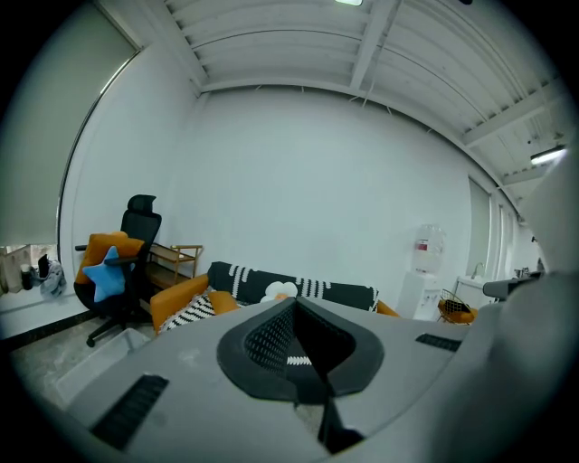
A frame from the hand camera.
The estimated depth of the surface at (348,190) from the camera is 1169 millimetres.
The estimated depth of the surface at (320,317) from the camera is 76 millimetres.
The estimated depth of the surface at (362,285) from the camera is 1141 millimetres.
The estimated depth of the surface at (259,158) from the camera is 1196 millimetres.
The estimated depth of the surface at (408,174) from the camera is 1151 millimetres.
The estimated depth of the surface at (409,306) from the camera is 954 millimetres.
